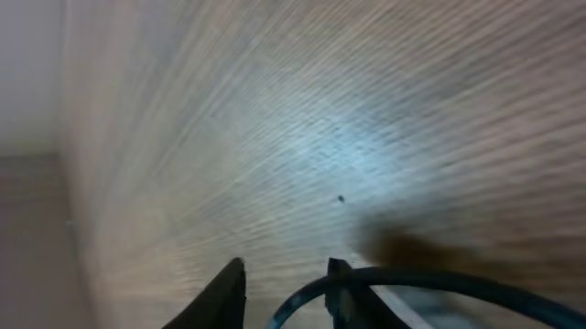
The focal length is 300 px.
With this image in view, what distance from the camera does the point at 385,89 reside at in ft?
0.30

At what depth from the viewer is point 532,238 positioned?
0.07 metres

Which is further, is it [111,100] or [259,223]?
[111,100]

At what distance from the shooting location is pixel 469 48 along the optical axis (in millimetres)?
74

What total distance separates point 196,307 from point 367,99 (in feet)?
0.25

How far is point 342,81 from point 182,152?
5.36 inches

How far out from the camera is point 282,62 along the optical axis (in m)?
0.12

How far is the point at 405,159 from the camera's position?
0.09 m

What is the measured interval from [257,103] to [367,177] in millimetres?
63

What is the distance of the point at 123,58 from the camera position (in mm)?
263

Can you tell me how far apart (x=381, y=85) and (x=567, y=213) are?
0.06 metres

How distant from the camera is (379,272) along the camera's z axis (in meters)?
0.09

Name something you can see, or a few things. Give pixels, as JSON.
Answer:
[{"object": "black cable", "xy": [412, 278]}]

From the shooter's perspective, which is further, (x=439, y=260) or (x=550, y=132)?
(x=439, y=260)

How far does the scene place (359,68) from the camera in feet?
0.32

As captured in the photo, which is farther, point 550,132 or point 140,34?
point 140,34

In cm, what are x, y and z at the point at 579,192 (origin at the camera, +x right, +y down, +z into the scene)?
(6.2, 0.6, 6.3)

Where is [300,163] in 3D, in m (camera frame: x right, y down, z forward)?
(0.004, 0.000, 0.122)
